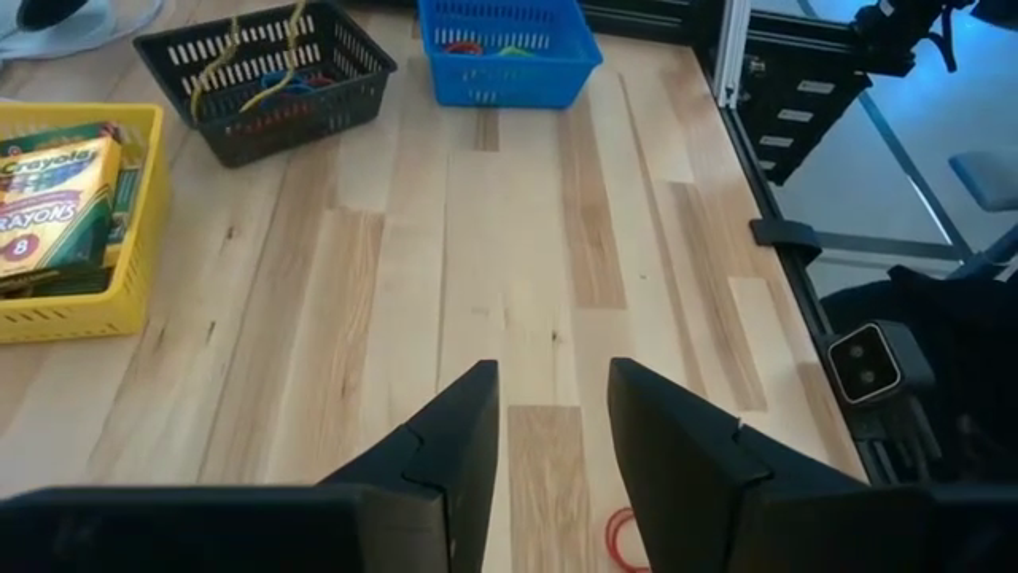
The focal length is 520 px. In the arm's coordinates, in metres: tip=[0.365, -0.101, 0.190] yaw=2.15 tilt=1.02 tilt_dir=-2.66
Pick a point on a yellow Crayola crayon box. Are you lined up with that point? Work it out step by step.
Yellow Crayola crayon box: at (58, 182)
Spot straight below the gripper: (477, 564)
Offset right in the image ~ -0.259 m
Offset up in the image ~ 0.183 m
Image right, in the arm's axes = (cos(yaw), sin(yaw)) = (cos(2.15), sin(2.15)) = (-0.547, 0.837)
Image up, in the arm's axes = (-sin(yaw), cos(yaw)) = (-0.837, -0.547)
Move = offset right * image right + offset up * image up = -0.259 * (-0.547, 0.837) + 0.183 * (-0.837, -0.547) = (-0.011, -0.317) m
Goal = tip + move = (0.365, -0.101) + (-0.011, -0.317) = (0.354, -0.418) m
Length of the move = sqrt((-0.011)**2 + (-0.317)**2) = 0.317 m
Lined up (within 0.02 m)? 0.317 >= 0.02, so no
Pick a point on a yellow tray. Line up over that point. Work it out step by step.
Yellow tray: at (107, 312)
Spot straight below the gripper: (477, 564)
Offset right in the image ~ -0.205 m
Offset up in the image ~ 0.105 m
Image right, in the arm's axes = (cos(yaw), sin(yaw)) = (cos(2.15), sin(2.15)) = (-0.547, 0.837)
Image up, in the arm's axes = (-sin(yaw), cos(yaw)) = (-0.837, -0.547)
Move = offset right * image right + offset up * image up = -0.205 * (-0.547, 0.837) + 0.105 * (-0.837, -0.547) = (0.024, -0.229) m
Goal = tip + move = (0.365, -0.101) + (0.024, -0.229) = (0.389, -0.330) m
Length of the move = sqrt(0.024**2 + (-0.229)**2) = 0.230 m
Already lined up (within 0.02 m)? 0.230 >= 0.02, so no
